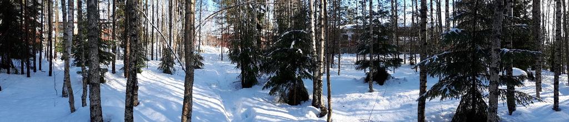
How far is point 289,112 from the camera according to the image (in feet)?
32.3

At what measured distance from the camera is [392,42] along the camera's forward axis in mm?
17375

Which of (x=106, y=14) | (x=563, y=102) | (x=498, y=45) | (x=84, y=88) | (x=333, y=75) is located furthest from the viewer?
(x=106, y=14)

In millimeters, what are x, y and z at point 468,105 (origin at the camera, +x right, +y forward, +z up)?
(4764, 7242, -1153)

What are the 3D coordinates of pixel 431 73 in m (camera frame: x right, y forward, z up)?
(3.95, 7.51, -0.34)

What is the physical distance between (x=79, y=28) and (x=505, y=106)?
13652 mm

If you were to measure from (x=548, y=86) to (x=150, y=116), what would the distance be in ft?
57.1

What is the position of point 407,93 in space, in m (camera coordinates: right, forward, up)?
(5.13, 11.63, -1.37)

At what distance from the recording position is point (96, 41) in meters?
5.62

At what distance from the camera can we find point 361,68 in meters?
15.7

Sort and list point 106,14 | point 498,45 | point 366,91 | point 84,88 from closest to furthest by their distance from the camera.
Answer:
point 498,45, point 84,88, point 366,91, point 106,14

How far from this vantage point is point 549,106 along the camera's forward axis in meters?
9.06

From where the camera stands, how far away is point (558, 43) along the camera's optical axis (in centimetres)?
923

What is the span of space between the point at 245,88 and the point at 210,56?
83.5 ft

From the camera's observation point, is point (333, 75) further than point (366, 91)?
Yes

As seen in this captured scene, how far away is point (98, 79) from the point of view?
5.84m

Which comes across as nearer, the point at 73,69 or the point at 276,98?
the point at 276,98

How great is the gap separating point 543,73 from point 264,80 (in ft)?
71.9

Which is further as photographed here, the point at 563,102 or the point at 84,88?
the point at 563,102

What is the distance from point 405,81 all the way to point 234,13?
33.1 feet

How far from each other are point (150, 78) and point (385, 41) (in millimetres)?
12618

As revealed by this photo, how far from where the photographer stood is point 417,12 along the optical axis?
19906 millimetres

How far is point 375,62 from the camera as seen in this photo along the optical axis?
15312mm
